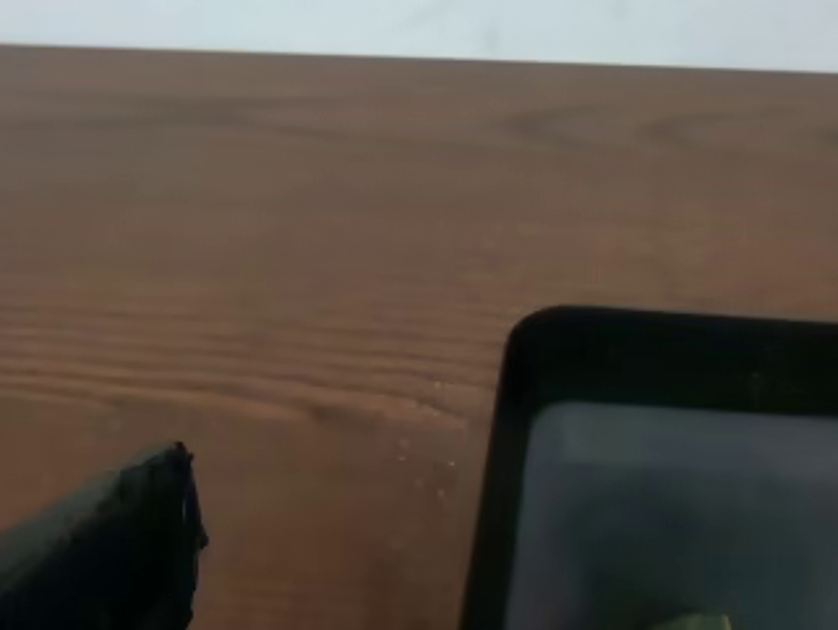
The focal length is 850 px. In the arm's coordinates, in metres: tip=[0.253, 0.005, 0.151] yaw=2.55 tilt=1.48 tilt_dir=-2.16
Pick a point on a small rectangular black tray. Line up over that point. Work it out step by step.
Small rectangular black tray: at (703, 435)
Spot straight below the gripper: below the picture
Offset right in the picture ≈ 0.065 m
Offset up in the picture ≈ 0.158 m
Picture right, in the arm's axes = (cos(yaw), sin(yaw)) = (cos(2.55), sin(2.55)) = (-0.830, 0.558)
Picture up, in the arm's axes = (-sin(yaw), cos(yaw)) = (-0.558, -0.830)
Move = offset right · picture right + offset up · picture up = 0.065 · (-0.830, 0.558) + 0.158 · (-0.558, -0.830) = (-0.142, -0.095) m
New position = tip + move = (0.253, 0.005) + (-0.142, -0.095) = (0.111, -0.090) m
Length of the move = √((-0.142)² + (-0.095)²) = 0.171 m
Lined up already (within 0.02 m)? 0.171 ≥ 0.02, so no
